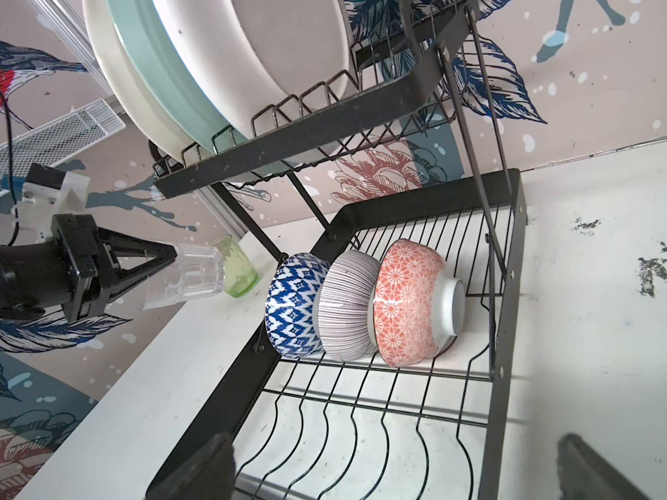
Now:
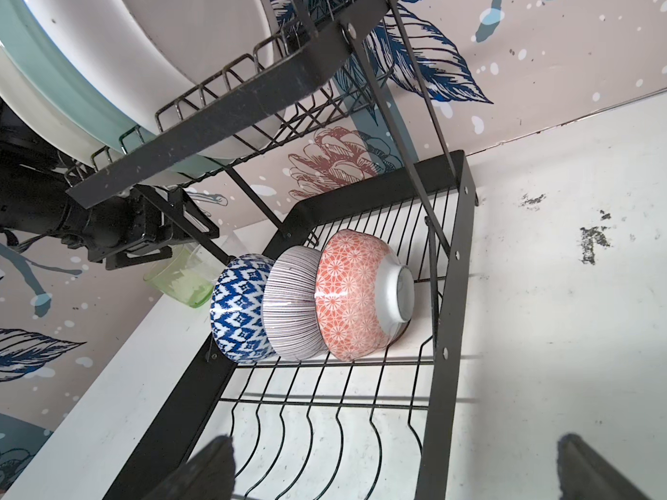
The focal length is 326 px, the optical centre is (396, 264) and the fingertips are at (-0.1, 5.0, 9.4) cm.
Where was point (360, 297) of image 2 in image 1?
[417, 307]
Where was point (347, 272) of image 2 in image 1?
[407, 282]
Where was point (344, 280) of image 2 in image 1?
[403, 289]
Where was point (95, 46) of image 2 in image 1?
[209, 55]
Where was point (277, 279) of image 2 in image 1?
[334, 281]
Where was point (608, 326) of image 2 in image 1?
out of view
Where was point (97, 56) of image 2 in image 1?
[209, 63]
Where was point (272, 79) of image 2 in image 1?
[375, 97]
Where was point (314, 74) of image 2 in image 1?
[417, 96]
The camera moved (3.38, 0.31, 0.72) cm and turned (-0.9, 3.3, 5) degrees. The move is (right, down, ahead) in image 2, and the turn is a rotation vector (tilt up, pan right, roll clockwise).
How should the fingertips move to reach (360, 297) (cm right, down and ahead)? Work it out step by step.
Same point in image 1: (417, 307)
Lens distortion: small
Without the rotation = (417, 307) rotated by (0.9, -3.3, -5) degrees = (402, 301)
Disparity in x = 402 - 360 = 42 px
Pixels from centre = 402 - 396 = 6 px
Depth = (focal length × move right - pixels from centre × move ahead) / disparity = (326 × 3.38 - 6 × 0.72) / 42 = (1101.88 - 4.32) / 42 = 1097.56 / 42 = 26.1 cm
Right of the camera ≈ -2.9 cm
Down from the camera ≈ 2.5 cm
From the fingertips = (right, down, depth) - fingertips = (-2.9, 2.5, 26.1) - (-0.1, 5.0, 9.4) = (-2.8, -2.5, 16.7) cm
Between the fingers? no
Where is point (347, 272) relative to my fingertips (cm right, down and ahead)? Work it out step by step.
Same point in image 1: (407, 282)
Lens distortion: small
Without the rotation = (407, 282) rotated by (0.9, -3.3, -5) degrees = (390, 277)
Disparity in x = 390 - 347 = 43 px
Pixels from centre = 390 - 396 = -6 px
Depth = (focal length × move right - pixels from centre × move ahead) / disparity = (326 × 3.38 - (-6) × 0.72) / 43 = (1101.88 - (-4.32)) / 43 = 1106.2 / 43 = 25.7 cm
Right of the camera = (x - centre x) × depth / focal length = (347 - 396) × 25.7 / 326 = -3.9 cm
Down from the camera = (y - centre y) × depth / focal length = (272 - 264) × 25.7 / 326 = 0.6 cm
From the fingertips = (right, down, depth) - fingertips = (-3.9, 0.6, 25.7) - (-0.1, 5.0, 9.4) = (-3.8, -4.4, 16.3) cm
Between the fingers? no
